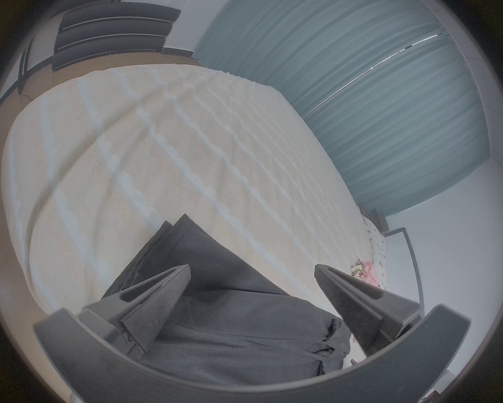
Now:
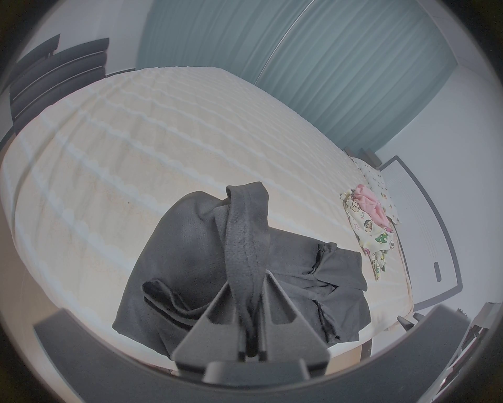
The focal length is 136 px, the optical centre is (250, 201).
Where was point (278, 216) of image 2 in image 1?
[316, 297]
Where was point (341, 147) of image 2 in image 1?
[357, 202]
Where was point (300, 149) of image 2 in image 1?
[335, 217]
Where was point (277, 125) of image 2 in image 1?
[323, 186]
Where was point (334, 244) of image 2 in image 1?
[342, 320]
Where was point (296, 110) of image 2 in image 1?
[330, 156]
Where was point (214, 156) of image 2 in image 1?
[288, 237]
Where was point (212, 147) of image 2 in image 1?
[286, 225]
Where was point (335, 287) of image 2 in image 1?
[332, 350]
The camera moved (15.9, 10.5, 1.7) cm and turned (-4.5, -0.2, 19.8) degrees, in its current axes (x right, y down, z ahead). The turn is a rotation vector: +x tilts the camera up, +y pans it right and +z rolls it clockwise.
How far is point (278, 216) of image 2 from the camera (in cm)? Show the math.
Same point in image 1: (316, 297)
Lens distortion: too large to triangulate
Depth ≈ 24.4 cm
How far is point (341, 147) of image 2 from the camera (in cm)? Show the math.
Same point in image 1: (357, 202)
Lens distortion: too large to triangulate
Depth ≈ 147.4 cm
